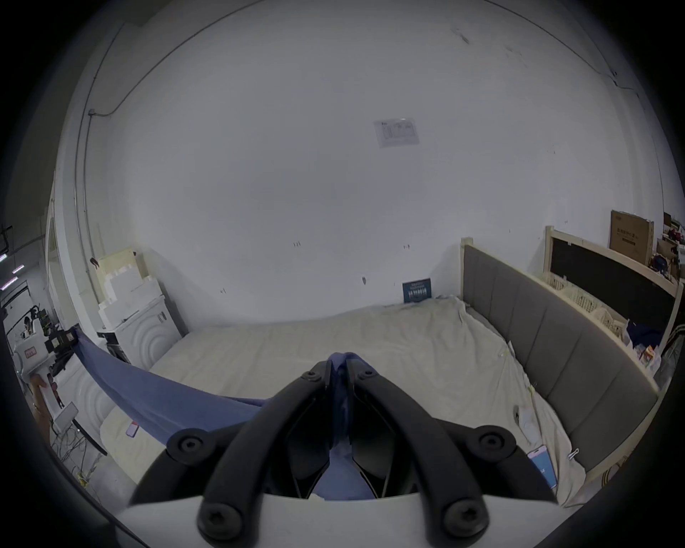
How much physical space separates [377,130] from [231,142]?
84.7 cm

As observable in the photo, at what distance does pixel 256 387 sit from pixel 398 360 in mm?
595

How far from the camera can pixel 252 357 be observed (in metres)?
0.923

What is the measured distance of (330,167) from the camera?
0.970 m

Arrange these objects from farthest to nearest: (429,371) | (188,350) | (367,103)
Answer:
(188,350) > (367,103) > (429,371)

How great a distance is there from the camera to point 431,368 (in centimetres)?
64.1

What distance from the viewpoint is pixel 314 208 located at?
1.049 meters

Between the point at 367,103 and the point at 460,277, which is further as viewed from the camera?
the point at 460,277

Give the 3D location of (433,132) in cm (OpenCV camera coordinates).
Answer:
(49.1, -77.4, 85.4)

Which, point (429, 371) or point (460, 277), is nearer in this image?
point (429, 371)

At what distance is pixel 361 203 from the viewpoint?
3.370 feet

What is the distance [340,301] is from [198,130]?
4.887 feet

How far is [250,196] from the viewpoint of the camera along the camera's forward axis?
1041 mm

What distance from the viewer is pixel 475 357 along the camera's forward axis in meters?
0.609

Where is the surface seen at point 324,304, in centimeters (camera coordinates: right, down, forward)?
(-11.5, 18.1, 123.2)

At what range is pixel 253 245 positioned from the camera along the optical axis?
1139 millimetres

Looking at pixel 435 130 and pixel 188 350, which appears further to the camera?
pixel 188 350

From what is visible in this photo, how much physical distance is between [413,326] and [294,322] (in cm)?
72.2

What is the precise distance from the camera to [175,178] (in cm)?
100.3

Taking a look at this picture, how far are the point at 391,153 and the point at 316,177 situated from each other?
0.415 meters

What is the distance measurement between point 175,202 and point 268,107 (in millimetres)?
911

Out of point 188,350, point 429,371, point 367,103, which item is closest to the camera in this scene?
point 429,371

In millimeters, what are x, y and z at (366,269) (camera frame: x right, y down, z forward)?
(134, -29, 1145)
